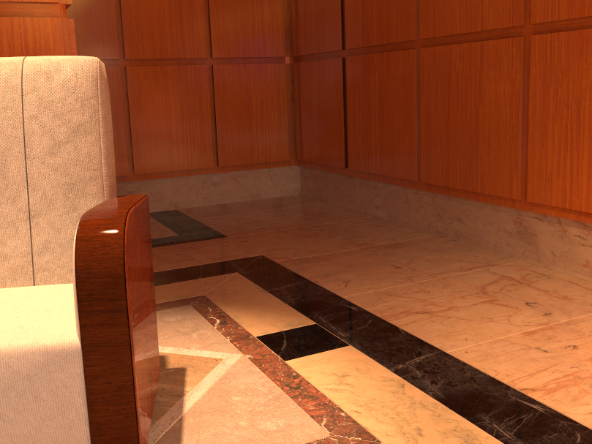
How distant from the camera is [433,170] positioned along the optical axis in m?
3.60

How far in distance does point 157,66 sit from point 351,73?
1.37 metres

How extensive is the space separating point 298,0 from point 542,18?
2359 millimetres

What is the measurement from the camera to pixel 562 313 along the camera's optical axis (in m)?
2.39

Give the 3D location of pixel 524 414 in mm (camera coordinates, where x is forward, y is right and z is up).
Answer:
(1694, 590, -496)

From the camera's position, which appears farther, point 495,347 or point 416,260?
point 416,260

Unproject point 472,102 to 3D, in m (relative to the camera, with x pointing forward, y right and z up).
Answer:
(3.25, 0.89, 0.61)

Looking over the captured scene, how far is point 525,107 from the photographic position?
297 centimetres

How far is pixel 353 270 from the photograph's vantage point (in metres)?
3.05

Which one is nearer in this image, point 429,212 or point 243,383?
point 243,383

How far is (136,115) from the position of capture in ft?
14.8

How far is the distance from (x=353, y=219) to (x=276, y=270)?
4.03 ft

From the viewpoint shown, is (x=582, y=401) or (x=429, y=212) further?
(x=429, y=212)

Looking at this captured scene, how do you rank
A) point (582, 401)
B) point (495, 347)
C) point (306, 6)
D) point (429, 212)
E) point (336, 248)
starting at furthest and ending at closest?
point (306, 6) → point (429, 212) → point (336, 248) → point (495, 347) → point (582, 401)

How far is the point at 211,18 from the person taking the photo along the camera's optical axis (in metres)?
4.63

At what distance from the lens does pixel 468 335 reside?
2.23 m

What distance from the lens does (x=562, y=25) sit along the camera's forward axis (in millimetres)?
2721

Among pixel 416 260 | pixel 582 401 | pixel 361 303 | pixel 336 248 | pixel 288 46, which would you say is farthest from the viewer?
pixel 288 46

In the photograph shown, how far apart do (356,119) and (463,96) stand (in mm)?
1051

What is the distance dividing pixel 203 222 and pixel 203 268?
116 cm

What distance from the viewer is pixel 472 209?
3430 mm

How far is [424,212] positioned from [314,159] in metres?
1.28

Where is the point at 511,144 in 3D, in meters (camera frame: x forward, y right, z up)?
(3.05, 1.02, 0.37)
